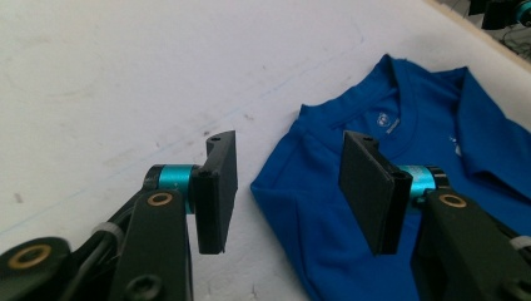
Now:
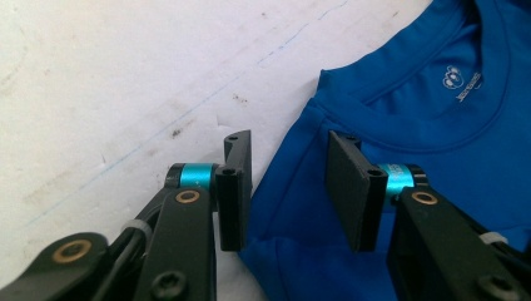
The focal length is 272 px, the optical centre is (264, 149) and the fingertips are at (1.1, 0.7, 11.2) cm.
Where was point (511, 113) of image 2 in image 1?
[418, 144]
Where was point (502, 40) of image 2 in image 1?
[412, 101]
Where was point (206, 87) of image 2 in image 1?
[226, 107]
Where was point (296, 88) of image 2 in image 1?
[285, 114]
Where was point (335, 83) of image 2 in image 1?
[310, 112]
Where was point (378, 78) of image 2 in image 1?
[337, 114]
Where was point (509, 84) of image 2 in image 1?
[416, 127]
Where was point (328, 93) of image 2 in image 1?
[307, 118]
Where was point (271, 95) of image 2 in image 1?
[268, 117]
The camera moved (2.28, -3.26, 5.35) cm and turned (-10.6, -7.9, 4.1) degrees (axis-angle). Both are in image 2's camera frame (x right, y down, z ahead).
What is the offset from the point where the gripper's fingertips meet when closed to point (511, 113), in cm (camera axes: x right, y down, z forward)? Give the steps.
Same point in image 1: (418, 144)
Lens distortion: small
With the camera's turn undone = (418, 144) rotated by (10.6, 7.9, -4.1) degrees = (474, 76)
Parallax in x = 474 - 511 = -37 px
Pixels from centre = 474 - 264 = 210 px
Depth = (focal length * move right - pixels from centre * move ahead) / parallax = (272 * 2.28 - 210 * 5.35) / (-37) = (620.16 - 1123.5) / (-37) = -503.34 / (-37) = 13.6 cm
Right of the camera = (x - centre x) * depth / focal length = (511 - 264) * 13.6 / 272 = 12.3 cm
Down from the camera = (y - centre y) * depth / focal length = (113 - 149) * 13.6 / 272 = -1.8 cm
From the fingertips = (right, down, depth) - fingertips = (12.3, -1.8, 13.6) - (1.1, 0.7, 11.2) = (11.2, -2.5, 2.4) cm
Between the fingers? no
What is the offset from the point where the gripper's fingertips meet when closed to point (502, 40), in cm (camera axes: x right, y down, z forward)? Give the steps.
Same point in image 1: (412, 101)
Lens distortion: small
With the camera's turn undone = (412, 101) rotated by (10.6, 7.9, -4.1) degrees = (469, 25)
Parallax in x = 469 - 502 = -33 px
Pixels from centre = 469 - 264 = 205 px
Depth = (focal length * move right - pixels from centre * move ahead) / parallax = (272 * 2.28 - 205 * 5.35) / (-33) = (620.16 - 1096.75) / (-33) = -476.59 / (-33) = 14.4 cm
Right of the camera = (x - centre x) * depth / focal length = (502 - 264) * 14.4 / 272 = 12.6 cm
Down from the camera = (y - centre y) * depth / focal length = (40 - 149) * 14.4 / 272 = -5.8 cm
From the fingertips = (right, down, depth) - fingertips = (12.6, -5.8, 14.4) - (1.1, 0.7, 11.2) = (11.5, -6.5, 3.2) cm
Between the fingers? no
